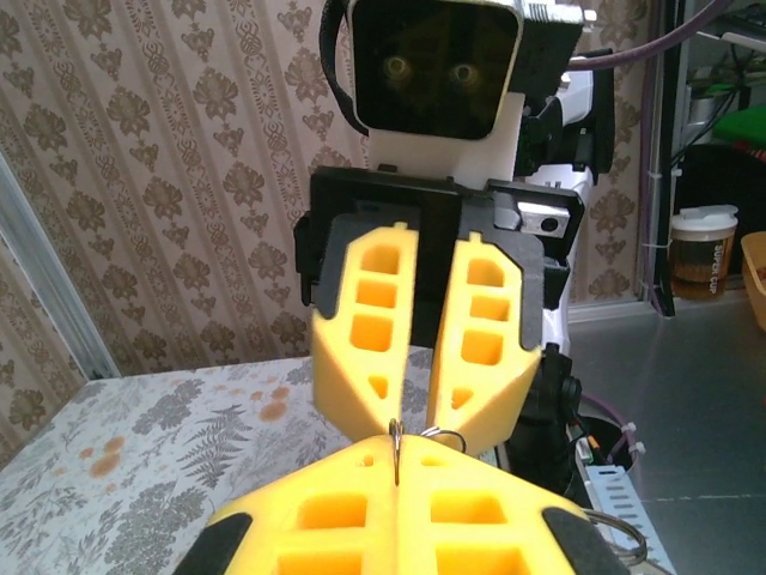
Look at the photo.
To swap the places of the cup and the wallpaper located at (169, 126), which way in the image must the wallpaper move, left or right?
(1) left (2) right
(2) right

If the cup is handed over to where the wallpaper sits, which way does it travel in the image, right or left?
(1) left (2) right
(1) left

